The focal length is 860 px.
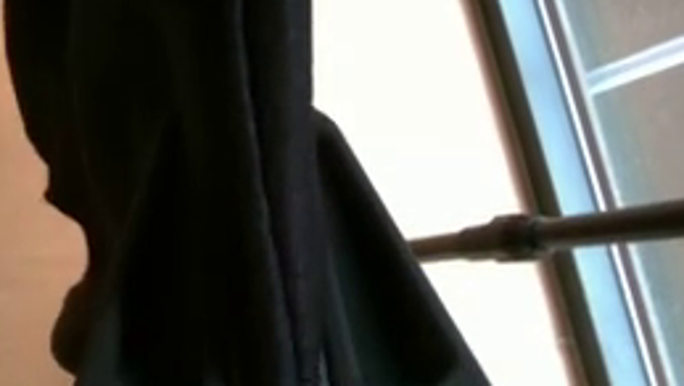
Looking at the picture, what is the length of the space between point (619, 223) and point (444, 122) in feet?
3.181

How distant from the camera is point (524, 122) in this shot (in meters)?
1.498

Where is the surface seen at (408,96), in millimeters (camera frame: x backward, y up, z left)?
(-1445, 159, -104)

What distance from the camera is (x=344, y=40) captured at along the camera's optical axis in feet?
4.644

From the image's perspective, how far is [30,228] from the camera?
1.227 meters

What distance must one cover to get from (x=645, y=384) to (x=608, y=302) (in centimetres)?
14.9

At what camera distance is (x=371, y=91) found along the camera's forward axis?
4.671 ft

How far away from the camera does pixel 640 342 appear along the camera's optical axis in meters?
1.535

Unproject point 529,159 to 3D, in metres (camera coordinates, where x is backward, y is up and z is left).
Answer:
(-1.500, 0.057, -0.304)

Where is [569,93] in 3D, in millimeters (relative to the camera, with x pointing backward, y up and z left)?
(-1524, 169, -374)

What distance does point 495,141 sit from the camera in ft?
4.891

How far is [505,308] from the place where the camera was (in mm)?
1487

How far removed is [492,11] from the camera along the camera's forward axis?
4.902ft

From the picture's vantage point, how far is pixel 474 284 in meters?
1.478
